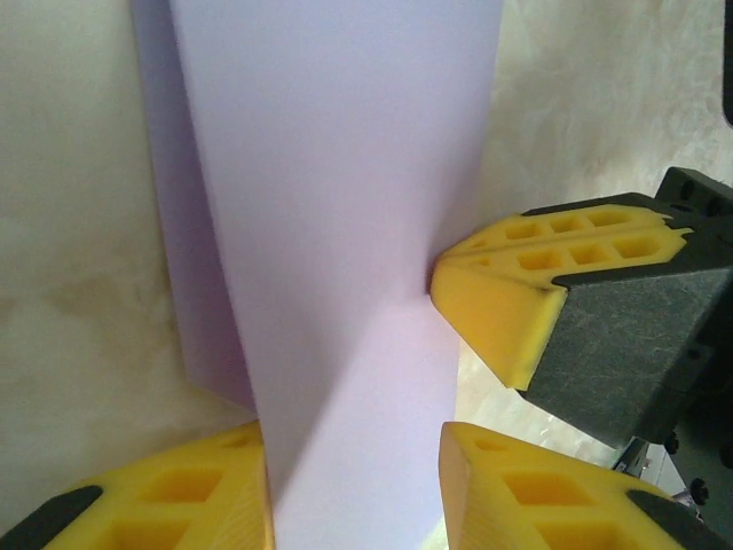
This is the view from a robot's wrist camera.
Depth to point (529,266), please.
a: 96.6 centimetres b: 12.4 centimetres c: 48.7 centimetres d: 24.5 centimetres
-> b
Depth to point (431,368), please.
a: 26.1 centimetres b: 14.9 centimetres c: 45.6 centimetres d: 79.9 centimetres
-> b
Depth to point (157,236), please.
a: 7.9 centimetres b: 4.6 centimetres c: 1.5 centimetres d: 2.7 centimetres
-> a
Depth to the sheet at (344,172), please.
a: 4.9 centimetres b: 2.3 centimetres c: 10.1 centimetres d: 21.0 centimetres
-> c
